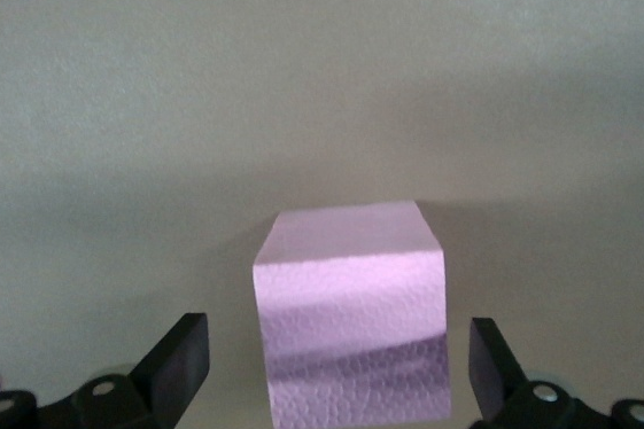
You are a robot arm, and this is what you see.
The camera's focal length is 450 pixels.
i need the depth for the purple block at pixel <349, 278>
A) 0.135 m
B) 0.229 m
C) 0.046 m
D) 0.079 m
A) 0.135 m
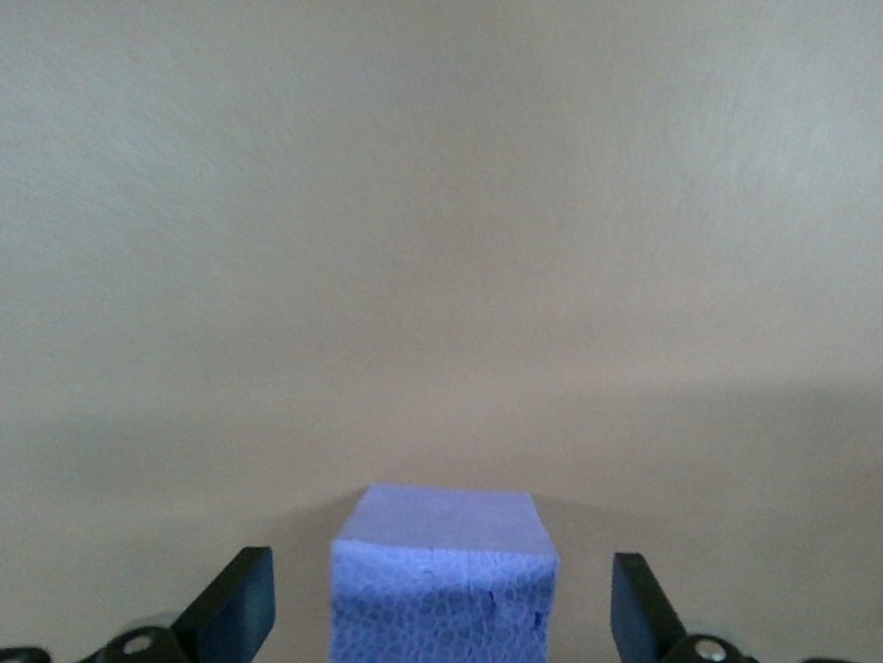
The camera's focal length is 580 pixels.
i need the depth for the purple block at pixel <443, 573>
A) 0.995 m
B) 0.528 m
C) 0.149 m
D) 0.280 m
C) 0.149 m
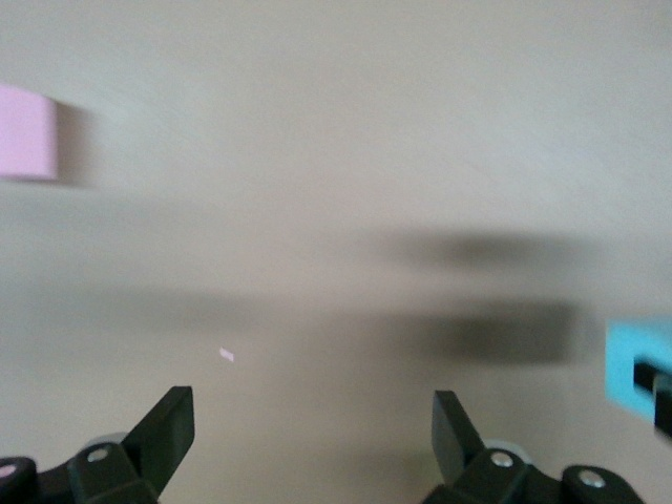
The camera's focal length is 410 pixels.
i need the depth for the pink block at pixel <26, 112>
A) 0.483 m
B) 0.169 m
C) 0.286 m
C) 0.286 m
